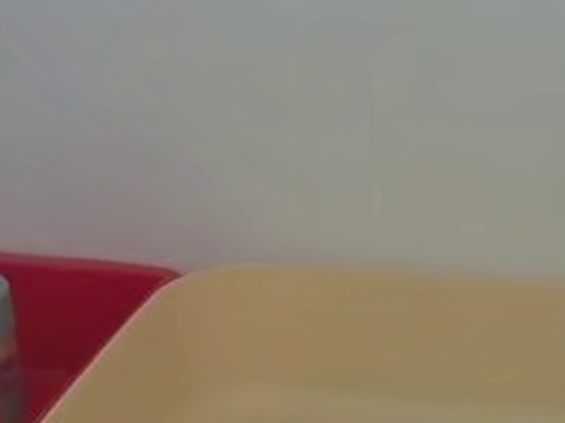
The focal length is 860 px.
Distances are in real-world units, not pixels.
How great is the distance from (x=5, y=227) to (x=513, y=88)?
28.5 centimetres

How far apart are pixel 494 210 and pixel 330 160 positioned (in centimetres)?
8.6

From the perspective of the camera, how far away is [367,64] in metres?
0.43

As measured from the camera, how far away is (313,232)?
45.7 centimetres

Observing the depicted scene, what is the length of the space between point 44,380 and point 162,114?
0.16 meters

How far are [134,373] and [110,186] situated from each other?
12.9 centimetres

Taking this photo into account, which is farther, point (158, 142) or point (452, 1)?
point (158, 142)

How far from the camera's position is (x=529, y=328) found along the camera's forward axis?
0.42 m

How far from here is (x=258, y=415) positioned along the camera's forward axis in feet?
1.46

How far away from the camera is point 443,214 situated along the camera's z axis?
0.44 m

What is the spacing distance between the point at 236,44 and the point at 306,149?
2.42 inches

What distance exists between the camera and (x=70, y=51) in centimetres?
45.4

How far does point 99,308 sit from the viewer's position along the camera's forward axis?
1.527ft

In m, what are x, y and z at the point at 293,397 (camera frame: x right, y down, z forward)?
(0.006, 0.100, 0.453)

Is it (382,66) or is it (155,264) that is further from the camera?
(155,264)

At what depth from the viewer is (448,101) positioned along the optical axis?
1.392 ft

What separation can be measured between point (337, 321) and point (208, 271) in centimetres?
7.1

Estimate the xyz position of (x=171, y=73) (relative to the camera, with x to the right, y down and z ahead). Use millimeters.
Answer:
(-56, -69, 447)

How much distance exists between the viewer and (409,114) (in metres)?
0.43

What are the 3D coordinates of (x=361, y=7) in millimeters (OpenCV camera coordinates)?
(37, -95, 420)
